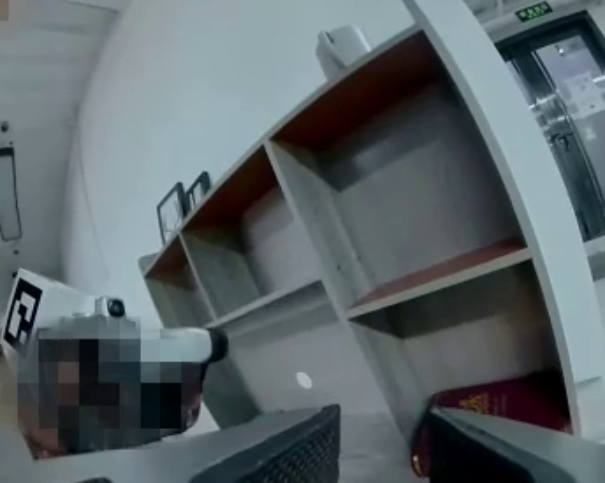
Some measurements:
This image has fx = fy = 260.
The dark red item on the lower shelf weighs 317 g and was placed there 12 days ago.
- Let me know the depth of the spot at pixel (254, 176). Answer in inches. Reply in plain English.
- Looks like 19.4 inches.
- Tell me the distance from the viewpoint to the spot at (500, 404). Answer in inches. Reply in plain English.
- Estimated at 10.7 inches.
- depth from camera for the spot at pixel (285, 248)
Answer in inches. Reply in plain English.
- About 23.0 inches from the camera.
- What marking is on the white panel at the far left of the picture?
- It has a black-and-white square marker, like a fiducial tag.
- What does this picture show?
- A tilted view from a gripper shows a mostly empty shelf unit against a white wall, with a dark red item in a lower compartment, frames on top, a device at the left and a door at the right.
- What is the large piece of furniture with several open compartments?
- It is a shelving unit, with pale edges and mostly empty compartments.
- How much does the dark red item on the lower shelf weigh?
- 317 g
